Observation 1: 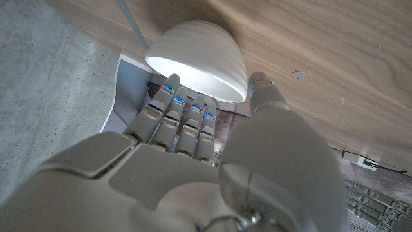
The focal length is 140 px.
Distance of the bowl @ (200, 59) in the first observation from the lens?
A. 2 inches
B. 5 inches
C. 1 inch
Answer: B
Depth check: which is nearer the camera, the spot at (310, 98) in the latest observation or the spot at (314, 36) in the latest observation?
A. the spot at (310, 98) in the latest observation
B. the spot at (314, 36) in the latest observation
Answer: B
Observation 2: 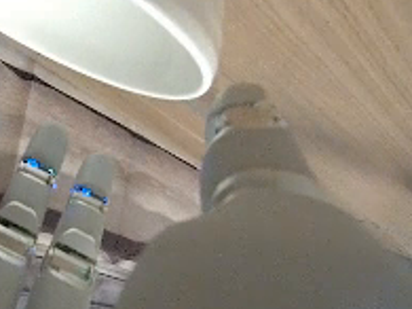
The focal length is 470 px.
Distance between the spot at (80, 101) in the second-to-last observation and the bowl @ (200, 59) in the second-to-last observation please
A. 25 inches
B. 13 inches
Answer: A
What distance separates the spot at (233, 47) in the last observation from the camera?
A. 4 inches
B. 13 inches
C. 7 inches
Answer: B
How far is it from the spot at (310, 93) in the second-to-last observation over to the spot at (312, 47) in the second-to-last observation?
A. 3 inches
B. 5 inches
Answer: B
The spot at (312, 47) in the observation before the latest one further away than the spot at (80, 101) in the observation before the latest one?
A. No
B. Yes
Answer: A
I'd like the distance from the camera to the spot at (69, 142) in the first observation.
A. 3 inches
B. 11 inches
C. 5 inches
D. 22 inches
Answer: D
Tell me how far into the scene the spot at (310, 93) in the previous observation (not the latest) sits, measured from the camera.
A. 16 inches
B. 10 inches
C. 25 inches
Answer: B
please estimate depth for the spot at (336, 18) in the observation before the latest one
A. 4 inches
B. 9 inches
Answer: A
